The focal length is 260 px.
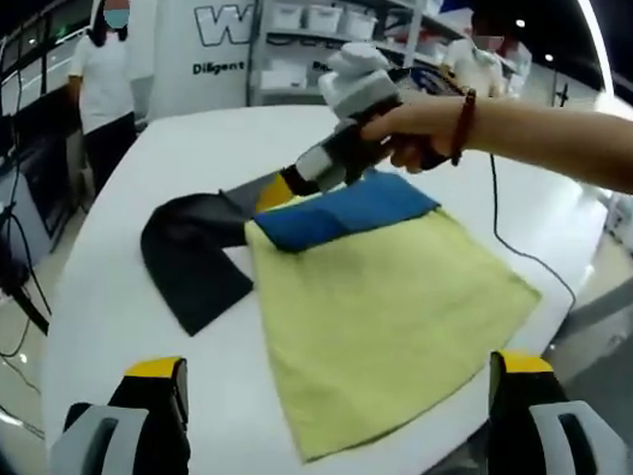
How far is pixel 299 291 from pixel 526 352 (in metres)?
0.277

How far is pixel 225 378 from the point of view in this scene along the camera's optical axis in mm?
180

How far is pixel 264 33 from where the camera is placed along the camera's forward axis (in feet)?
4.872

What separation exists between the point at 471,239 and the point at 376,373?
28.1 cm

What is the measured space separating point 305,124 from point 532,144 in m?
0.719

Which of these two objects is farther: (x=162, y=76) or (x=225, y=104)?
(x=225, y=104)

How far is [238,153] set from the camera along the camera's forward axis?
0.540 meters

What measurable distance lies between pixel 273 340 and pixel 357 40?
247.8cm

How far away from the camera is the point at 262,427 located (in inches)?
5.95

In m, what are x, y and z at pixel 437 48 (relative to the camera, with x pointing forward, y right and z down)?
(2.105, 1.341, -2.208)

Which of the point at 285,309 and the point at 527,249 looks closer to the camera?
the point at 285,309

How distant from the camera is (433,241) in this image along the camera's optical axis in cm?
34.3

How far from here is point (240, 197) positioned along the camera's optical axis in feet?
1.265

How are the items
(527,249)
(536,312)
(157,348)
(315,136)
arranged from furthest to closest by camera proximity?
(315,136), (527,249), (536,312), (157,348)

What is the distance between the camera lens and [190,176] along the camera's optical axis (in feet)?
1.452

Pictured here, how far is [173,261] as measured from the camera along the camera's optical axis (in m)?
0.267

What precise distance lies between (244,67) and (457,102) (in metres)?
2.648

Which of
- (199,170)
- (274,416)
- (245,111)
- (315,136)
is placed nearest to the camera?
(274,416)

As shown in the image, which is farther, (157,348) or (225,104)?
(225,104)

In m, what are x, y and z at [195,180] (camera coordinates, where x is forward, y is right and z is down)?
(0.428, -0.226, -0.104)

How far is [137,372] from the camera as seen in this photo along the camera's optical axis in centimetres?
7.4

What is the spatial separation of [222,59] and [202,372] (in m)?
2.714

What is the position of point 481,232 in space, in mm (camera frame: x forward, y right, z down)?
(378, 285, -9)
